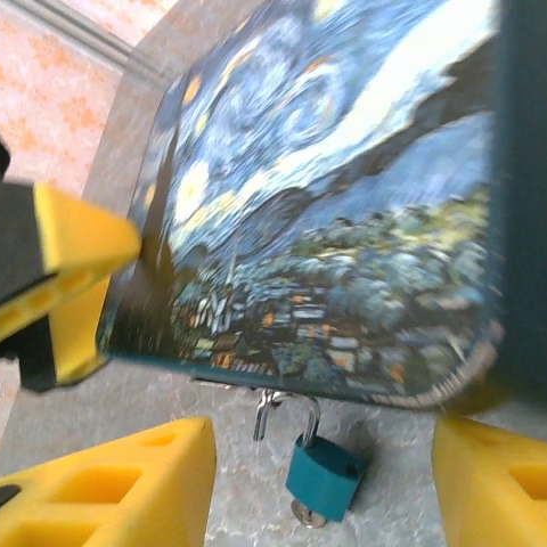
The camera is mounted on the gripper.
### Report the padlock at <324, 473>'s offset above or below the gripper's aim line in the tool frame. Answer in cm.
5.0 centimeters down

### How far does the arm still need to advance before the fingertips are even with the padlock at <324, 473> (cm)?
Around 3.2 centimeters

